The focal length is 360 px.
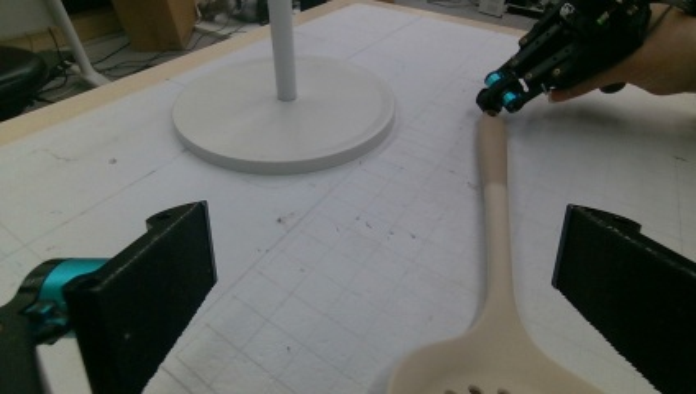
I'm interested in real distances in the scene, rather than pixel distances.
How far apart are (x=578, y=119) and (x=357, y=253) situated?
0.968 feet

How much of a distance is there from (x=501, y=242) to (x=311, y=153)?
15.0cm

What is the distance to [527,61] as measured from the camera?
329 millimetres

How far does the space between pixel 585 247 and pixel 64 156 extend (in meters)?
0.347

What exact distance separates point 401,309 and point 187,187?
17.4cm

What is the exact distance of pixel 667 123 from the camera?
1.171 feet

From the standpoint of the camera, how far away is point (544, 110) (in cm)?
37.4

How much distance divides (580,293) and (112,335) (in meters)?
0.099

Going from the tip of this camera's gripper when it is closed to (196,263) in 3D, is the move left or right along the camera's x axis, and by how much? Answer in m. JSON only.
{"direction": "left", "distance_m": 0.047}

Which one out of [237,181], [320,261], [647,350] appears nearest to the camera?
[647,350]

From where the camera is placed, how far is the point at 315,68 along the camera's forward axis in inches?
15.85

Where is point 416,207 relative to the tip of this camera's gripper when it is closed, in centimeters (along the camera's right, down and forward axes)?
(3.9, 0.2, 13.9)

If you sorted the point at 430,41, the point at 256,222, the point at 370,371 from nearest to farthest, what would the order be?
the point at 370,371, the point at 256,222, the point at 430,41

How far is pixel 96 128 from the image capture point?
315 mm

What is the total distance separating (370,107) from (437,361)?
0.780ft

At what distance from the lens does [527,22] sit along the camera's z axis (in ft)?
8.198

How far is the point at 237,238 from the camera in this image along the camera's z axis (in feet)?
0.731

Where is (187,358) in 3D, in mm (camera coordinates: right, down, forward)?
(-74, 76, 165)

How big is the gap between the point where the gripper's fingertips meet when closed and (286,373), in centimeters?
9.7

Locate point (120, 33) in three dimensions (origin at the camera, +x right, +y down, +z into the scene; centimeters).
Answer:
(-141.0, -101.4, 220.0)

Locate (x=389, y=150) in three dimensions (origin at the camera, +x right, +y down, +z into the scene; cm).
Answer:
(3.7, -3.9, 30.6)

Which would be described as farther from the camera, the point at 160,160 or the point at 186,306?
the point at 160,160

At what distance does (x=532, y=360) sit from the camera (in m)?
0.170

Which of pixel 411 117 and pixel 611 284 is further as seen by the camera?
pixel 411 117

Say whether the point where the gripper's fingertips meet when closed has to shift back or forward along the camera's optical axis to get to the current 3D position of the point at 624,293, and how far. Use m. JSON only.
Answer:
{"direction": "back", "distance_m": 0.039}

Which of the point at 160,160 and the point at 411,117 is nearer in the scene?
the point at 160,160

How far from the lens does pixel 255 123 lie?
30.8cm
